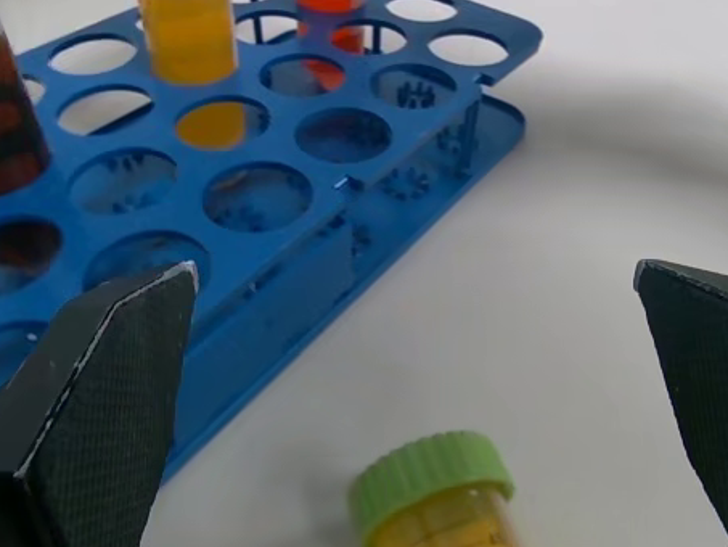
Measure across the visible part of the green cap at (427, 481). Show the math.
Real span ≈ 3.5 cm
Opposite edges: (351, 511), (498, 455)
Span in the image = √((498 − 351)² + (511 − 455)²) = 157 px
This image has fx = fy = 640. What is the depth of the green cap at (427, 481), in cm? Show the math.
Depth = focal length × real span / span in the image = 640 × 3.5 / 157 = 14.3 cm
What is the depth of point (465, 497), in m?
0.134
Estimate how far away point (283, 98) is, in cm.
20.7
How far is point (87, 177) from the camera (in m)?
0.187
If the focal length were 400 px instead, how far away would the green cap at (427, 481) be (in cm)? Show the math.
Depth = focal length × real span / span in the image = 400 × 3.5 / 157 = 8.9 cm
